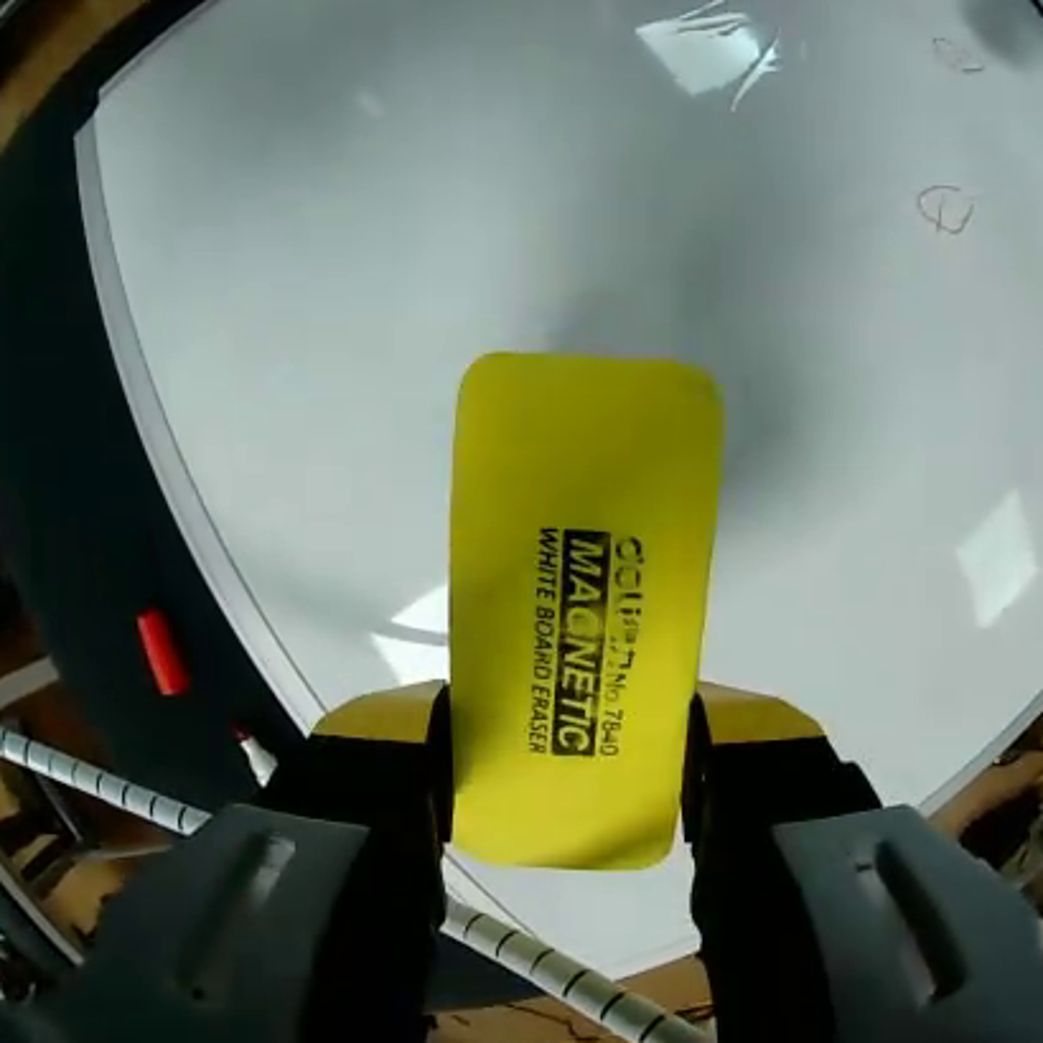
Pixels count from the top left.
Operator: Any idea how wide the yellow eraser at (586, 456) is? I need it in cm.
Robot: 4.3 centimetres
